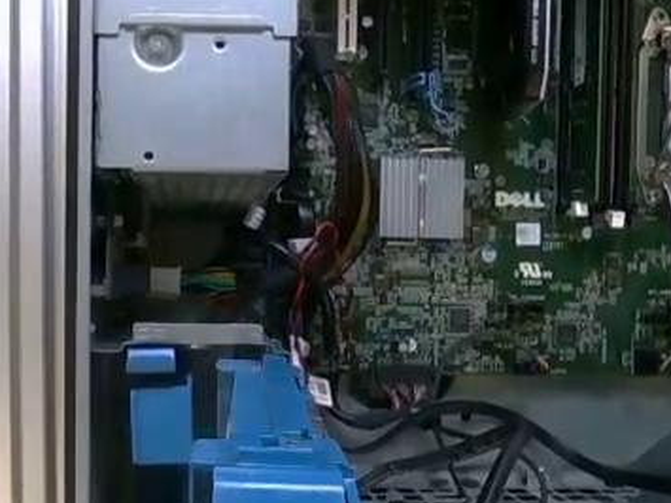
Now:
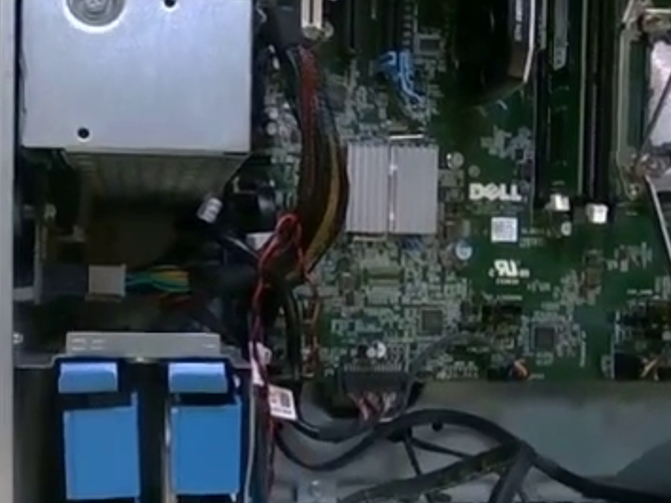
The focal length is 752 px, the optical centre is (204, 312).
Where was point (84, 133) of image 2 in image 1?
[149, 156]
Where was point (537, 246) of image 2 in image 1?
[560, 250]
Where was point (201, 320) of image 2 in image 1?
[247, 316]
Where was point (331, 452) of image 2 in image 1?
[366, 438]
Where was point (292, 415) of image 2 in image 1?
[328, 402]
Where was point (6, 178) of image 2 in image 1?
[85, 193]
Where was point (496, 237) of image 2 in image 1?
[520, 241]
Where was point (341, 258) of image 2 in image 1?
[375, 261]
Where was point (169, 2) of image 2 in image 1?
[219, 45]
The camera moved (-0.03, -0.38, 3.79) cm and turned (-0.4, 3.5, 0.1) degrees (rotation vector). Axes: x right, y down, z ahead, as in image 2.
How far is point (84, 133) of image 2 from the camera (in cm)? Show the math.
Match in image 1: (149, 156)
Lens distortion: small
With the camera's turn undone = (149, 156) rotated by (0.4, -3.5, -0.1) degrees = (102, 150)
Shift in x = 102 − 84 = 18 px
Pixels from centre = 102 − 204 = -102 px
Depth = (focal length × move right − pixels from centre × move ahead) / shift = (752 × (-0.03) − (-102) × 3.79) / 18 = (-22.56 − (-386.58)) / 18 = 364.02 / 18 = 20.2 cm
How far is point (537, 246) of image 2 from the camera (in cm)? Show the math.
Match in image 1: (560, 250)
Lens distortion: small
With the camera's turn undone = (560, 250) rotated by (0.4, -3.5, -0.1) degrees = (505, 246)
Shift in x = 505 − 537 = -32 px
Pixels from centre = 505 − 204 = 301 px
Depth = (focal length × move right − pixels from centre × move ahead) / shift = (752 × (-0.03) − 301 × 3.79) / (-32) = (-22.56 − 1140.79) / (-32) = -1163.35 / (-32) = 36.4 cm
